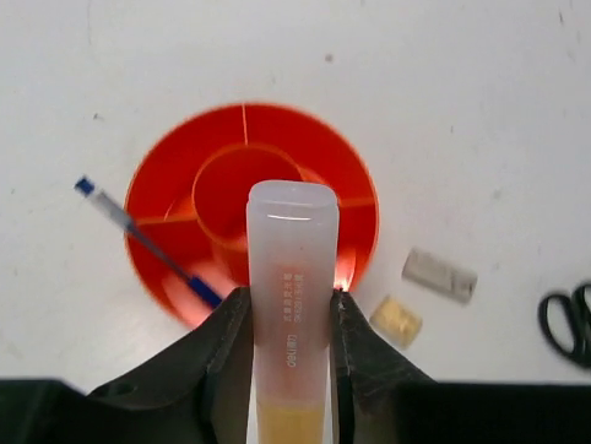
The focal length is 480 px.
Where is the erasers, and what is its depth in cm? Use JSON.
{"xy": [396, 320], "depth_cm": 34.7}
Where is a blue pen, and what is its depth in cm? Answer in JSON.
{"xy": [115, 210], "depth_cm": 25.7}
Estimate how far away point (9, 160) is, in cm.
37.9
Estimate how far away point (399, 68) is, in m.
0.429
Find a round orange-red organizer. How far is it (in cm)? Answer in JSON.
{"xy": [357, 182], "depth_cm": 29.6}
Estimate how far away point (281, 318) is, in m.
0.133
